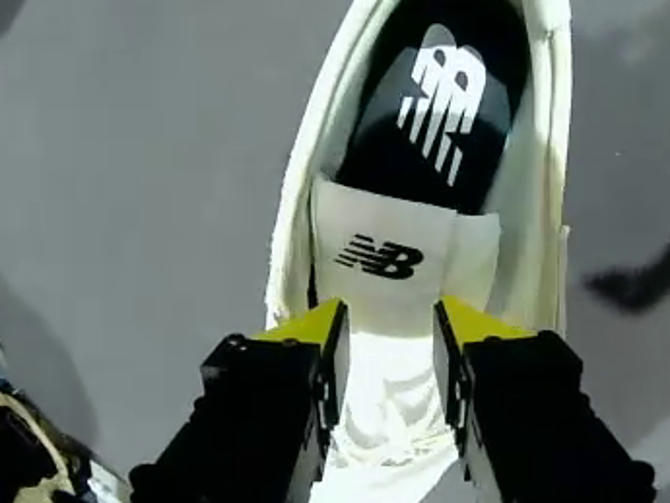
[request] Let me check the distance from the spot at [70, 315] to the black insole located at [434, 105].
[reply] about 30.9 cm
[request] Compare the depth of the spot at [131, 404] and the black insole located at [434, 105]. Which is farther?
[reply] the spot at [131, 404]
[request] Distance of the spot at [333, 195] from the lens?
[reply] about 12.0 cm
